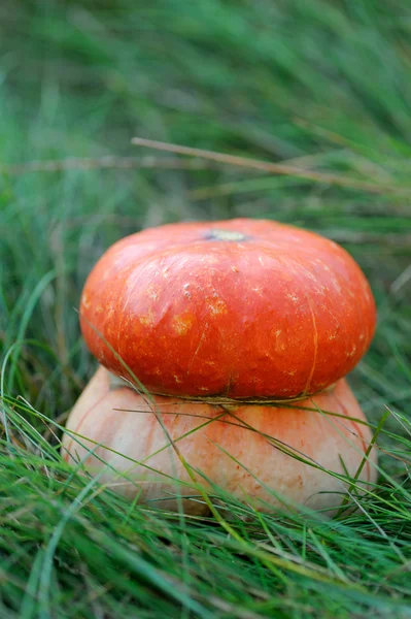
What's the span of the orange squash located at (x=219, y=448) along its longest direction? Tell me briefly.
Best guess, 0.18 m.
